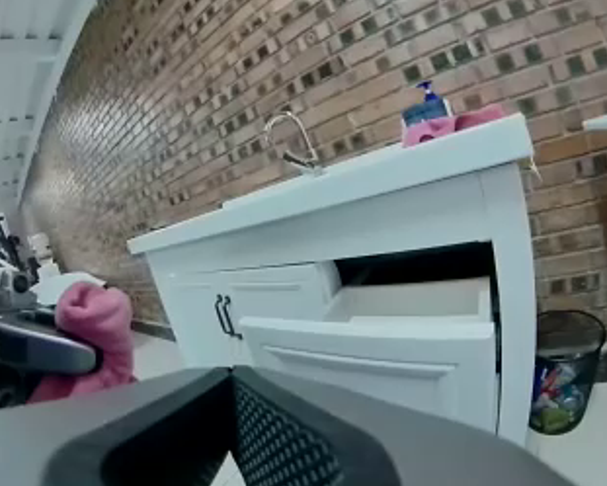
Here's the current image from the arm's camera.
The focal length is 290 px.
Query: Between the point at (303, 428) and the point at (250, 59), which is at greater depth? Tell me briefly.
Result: The point at (250, 59) sits farther back.
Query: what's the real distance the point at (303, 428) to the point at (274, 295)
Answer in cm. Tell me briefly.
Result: About 56.8 cm.
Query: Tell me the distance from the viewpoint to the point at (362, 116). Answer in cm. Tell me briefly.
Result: Close to 87.2 cm.
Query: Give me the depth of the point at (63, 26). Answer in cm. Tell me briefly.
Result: The camera is 172.9 cm from the point at (63, 26).
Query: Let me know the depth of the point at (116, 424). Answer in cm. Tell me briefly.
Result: It's 6.0 cm away.
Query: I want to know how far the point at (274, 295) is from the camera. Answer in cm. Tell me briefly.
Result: Depth: 63.3 cm.
